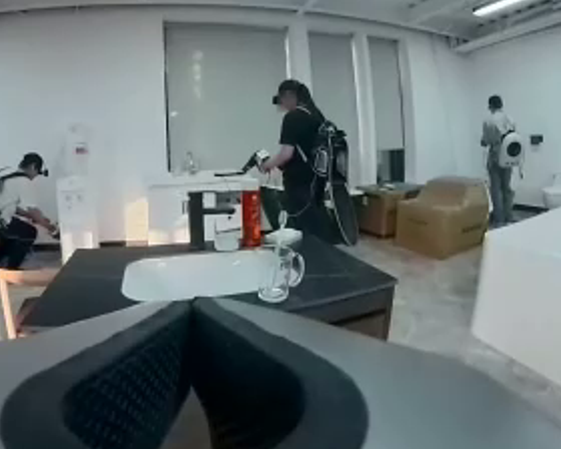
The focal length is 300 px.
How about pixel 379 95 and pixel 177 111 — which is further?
pixel 379 95

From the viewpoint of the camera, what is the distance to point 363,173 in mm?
4021

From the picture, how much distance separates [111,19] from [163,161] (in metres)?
1.687

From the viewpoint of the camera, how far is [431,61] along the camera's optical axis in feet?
13.414

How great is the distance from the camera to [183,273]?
0.799m

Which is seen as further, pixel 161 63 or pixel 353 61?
pixel 353 61

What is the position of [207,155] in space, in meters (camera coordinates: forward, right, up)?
(3.234, -0.796, 0.755)

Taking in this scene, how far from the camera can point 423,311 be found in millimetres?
2026

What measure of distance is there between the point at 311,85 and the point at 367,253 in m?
2.065

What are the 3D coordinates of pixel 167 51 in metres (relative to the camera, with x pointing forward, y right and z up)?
(2.784, -1.183, 1.886)

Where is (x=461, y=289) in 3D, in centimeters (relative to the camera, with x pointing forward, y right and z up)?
(227.8, 135.1, -51.8)

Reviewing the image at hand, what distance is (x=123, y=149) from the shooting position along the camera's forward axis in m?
2.752

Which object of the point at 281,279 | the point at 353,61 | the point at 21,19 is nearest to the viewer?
the point at 281,279

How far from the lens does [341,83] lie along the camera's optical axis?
3.716 m

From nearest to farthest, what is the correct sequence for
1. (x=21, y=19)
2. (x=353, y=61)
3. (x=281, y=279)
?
(x=281, y=279) → (x=21, y=19) → (x=353, y=61)

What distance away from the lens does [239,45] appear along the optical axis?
3119 mm

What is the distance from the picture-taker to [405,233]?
3.155 metres

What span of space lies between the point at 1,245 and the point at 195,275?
8.460 ft

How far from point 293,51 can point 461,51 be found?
2.892 meters

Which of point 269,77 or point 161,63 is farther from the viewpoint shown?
point 269,77

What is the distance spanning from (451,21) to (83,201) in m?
5.344

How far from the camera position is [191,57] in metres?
2.914

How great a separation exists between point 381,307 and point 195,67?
3.152 metres
